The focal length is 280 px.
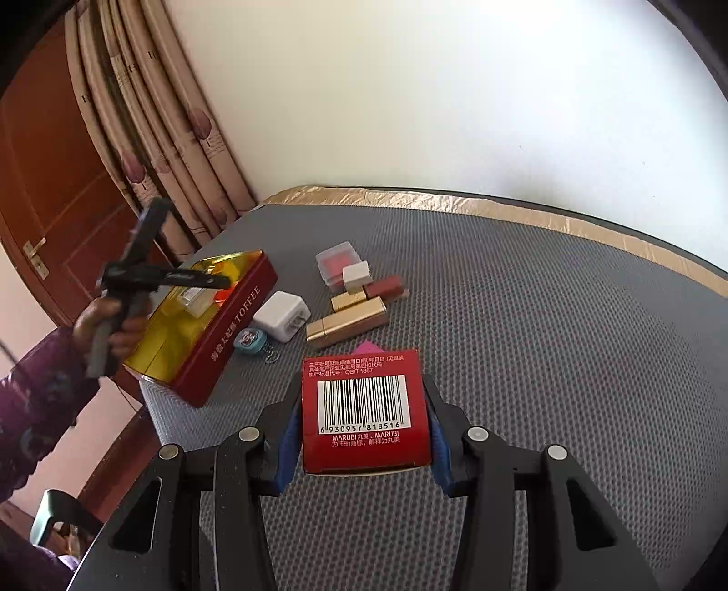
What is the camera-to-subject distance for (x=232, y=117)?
2.216 feet

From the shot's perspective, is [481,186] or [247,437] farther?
[481,186]

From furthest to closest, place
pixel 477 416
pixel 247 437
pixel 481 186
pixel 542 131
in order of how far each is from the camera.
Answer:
pixel 481 186 > pixel 542 131 > pixel 477 416 > pixel 247 437

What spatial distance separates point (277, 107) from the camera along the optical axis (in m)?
0.58

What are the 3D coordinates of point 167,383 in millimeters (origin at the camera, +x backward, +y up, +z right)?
(-242, -88, -211)

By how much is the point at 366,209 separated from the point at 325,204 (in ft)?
0.46

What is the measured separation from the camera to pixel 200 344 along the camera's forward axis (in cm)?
28.2

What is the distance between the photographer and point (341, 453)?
83mm

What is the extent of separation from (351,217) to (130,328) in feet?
1.41

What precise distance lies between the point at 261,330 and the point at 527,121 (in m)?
0.54

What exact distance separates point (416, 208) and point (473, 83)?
26.9 centimetres

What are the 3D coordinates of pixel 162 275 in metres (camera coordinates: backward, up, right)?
(-0.221, 0.026, -0.193)

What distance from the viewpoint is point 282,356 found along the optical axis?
30.5 centimetres

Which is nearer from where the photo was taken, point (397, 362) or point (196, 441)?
point (397, 362)

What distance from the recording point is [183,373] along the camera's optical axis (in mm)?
256

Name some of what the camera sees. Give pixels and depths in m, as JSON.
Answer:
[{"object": "barcode", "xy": [364, 396], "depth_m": 0.093}, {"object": "blue keychain", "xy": [249, 341], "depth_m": 0.305}, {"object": "tin", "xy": [228, 328], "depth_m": 0.320}]

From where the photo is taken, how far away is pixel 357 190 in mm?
629

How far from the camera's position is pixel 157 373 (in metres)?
0.29
